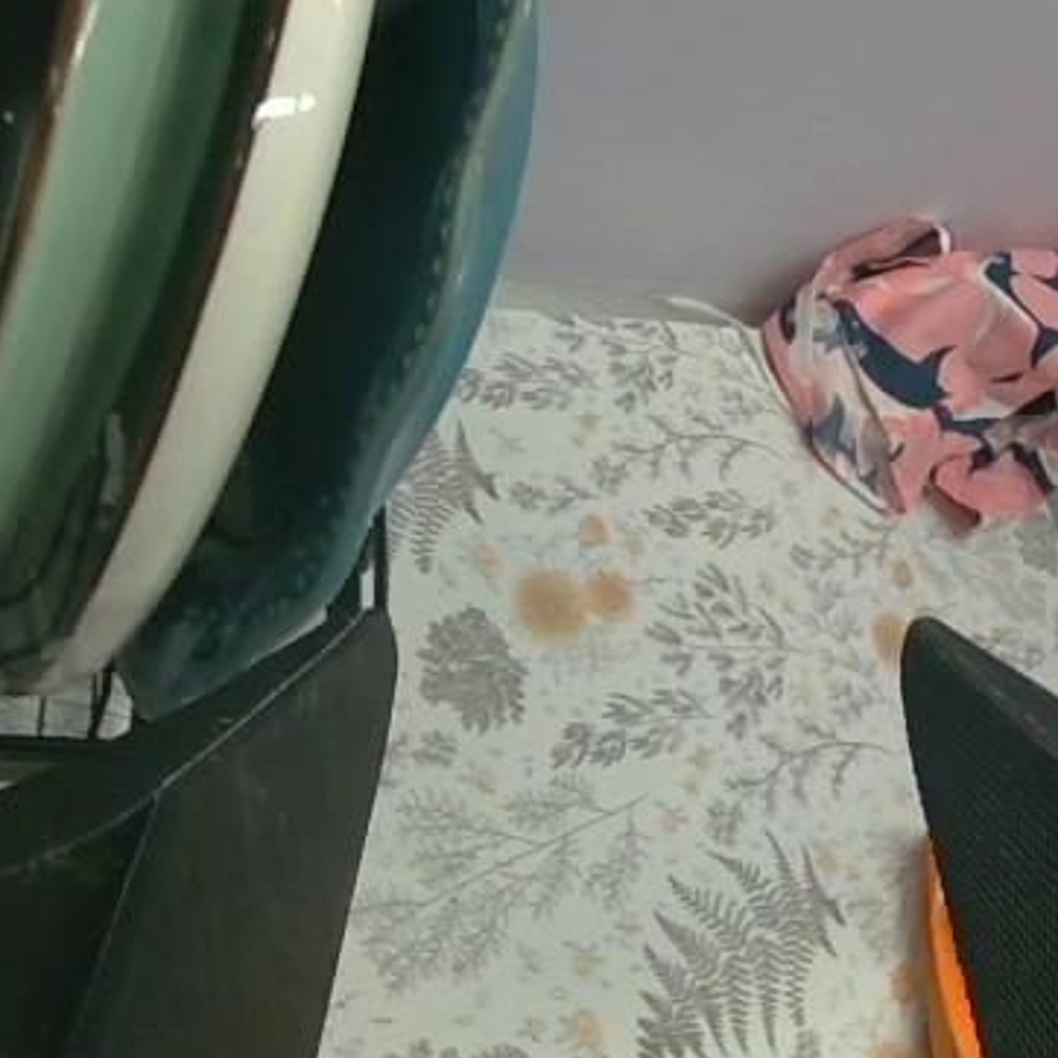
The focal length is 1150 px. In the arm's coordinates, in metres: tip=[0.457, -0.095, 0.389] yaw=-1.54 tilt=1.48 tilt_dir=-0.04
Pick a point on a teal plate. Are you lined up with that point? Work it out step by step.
Teal plate: pixel (439, 165)
Spot straight below the gripper: (36, 1008)
Offset right in the picture: about -0.039 m, after correcting for the viewing angle (in raw pixels, the point is right of the landing spot)
Offset up in the picture: about 0.054 m
Picture right, in the arm's axes = (cos(yaw), sin(yaw)) = (cos(-1.54), sin(-1.54)) = (0.031, -1.000)
Picture up, in the arm's axes = (-sin(yaw), cos(yaw)) = (1.000, 0.031)
Move = offset right * picture right + offset up * picture up = -0.039 * (0.031, -1.000) + 0.054 * (1.000, 0.031) = (0.053, 0.041) m
Target = tip + move = (0.457, -0.095) + (0.053, 0.041) = (0.510, -0.054) m
Length of the move = sqrt(0.053^2 + 0.041^2) = 0.067 m
Lined up (within 0.02 m)? 0.067 >= 0.02, so no
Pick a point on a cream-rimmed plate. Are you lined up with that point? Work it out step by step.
Cream-rimmed plate: pixel (279, 223)
Spot straight below the gripper: (36, 1008)
Offset right in the picture: about -0.059 m, after correcting for the viewing angle (in raw pixels, the point is right of the landing spot)
Offset up in the picture: about 0.027 m
Picture right, in the arm's axes = (cos(yaw), sin(yaw)) = (cos(-1.54), sin(-1.54)) = (0.031, -1.000)
Picture up, in the arm's axes = (-sin(yaw), cos(yaw)) = (1.000, 0.031)
Move = offset right * picture right + offset up * picture up = -0.059 * (0.031, -1.000) + 0.027 * (1.000, 0.031) = (0.025, 0.060) m
Target = tip + move = (0.457, -0.095) + (0.025, 0.060) = (0.482, -0.035) m
Length of the move = sqrt(0.025^2 + 0.060^2) = 0.065 m
Lined up (within 0.02 m)? 0.065 >= 0.02, so no
